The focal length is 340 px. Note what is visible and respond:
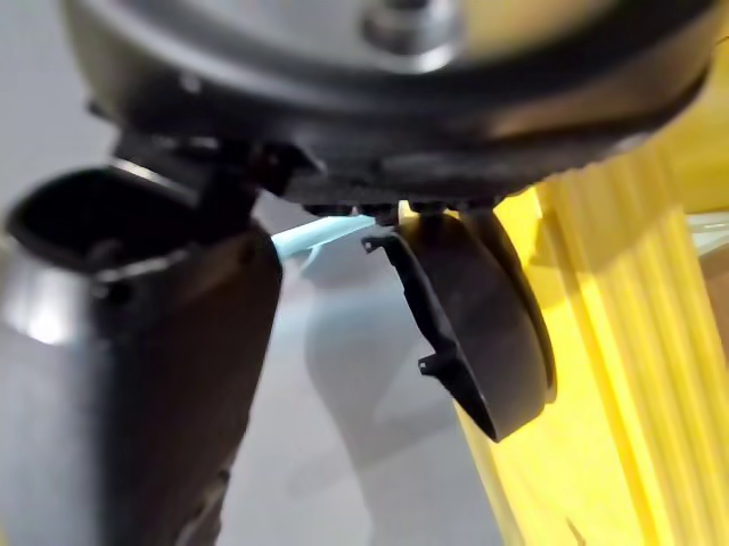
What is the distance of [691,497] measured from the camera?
4.83 inches

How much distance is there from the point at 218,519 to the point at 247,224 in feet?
0.23

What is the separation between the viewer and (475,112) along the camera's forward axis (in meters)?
0.04

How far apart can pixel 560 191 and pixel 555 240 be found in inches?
0.63

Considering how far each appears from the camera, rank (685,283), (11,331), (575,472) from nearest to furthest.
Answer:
(11,331) → (685,283) → (575,472)

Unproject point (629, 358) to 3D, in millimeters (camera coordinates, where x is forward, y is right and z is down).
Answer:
(111, 82, 25)

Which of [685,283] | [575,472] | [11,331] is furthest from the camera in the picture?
[575,472]

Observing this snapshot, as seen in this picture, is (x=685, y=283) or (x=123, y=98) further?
(x=685, y=283)

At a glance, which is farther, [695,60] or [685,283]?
[685,283]

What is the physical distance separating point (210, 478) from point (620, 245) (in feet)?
0.40

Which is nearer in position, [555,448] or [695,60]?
[695,60]

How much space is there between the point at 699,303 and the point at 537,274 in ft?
0.16

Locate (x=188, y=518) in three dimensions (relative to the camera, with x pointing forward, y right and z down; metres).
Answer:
(0.065, -0.035, 0.045)

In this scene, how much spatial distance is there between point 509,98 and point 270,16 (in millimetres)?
30

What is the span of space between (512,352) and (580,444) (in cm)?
5.4

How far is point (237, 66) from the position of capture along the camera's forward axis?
41 mm

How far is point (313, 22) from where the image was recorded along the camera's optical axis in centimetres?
3.9

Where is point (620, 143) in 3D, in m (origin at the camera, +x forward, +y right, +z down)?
(0.054, 0.039, -0.021)

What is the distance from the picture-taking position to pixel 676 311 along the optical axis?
4.31 inches

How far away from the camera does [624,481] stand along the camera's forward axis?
0.410ft

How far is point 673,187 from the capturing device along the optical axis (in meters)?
0.10

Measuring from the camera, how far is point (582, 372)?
12.3 centimetres

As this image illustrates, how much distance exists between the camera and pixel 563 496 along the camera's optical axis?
18.3cm
